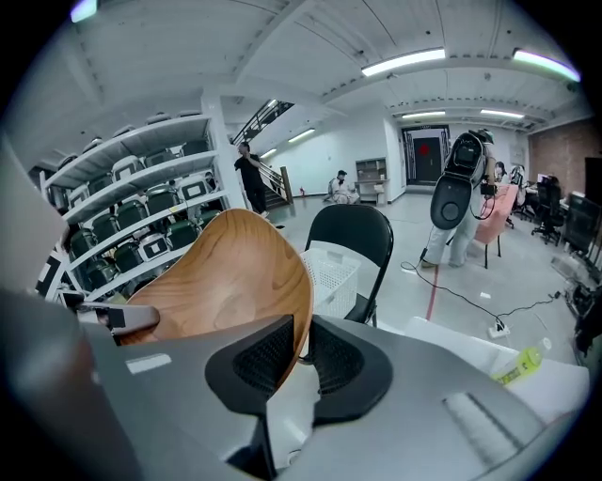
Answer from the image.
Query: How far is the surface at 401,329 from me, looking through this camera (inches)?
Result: 29.0in
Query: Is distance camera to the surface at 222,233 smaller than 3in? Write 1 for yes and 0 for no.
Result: 0
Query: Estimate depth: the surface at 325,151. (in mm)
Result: 4166mm
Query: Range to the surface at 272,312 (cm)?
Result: 14.8cm
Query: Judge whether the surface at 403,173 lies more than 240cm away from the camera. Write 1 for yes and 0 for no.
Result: 1
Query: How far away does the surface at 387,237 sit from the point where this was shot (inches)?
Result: 16.9in
